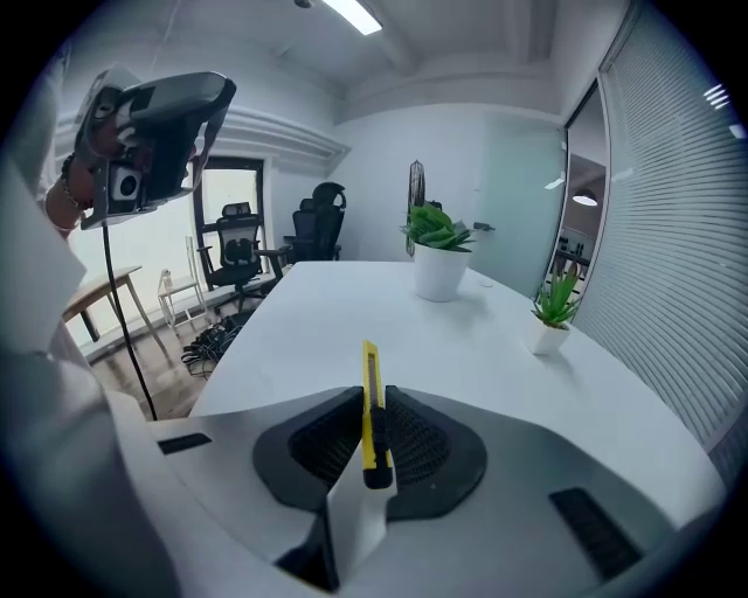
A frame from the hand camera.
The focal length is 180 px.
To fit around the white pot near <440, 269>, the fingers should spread 0.082 m.
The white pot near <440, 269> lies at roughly 0.286 m from the camera.
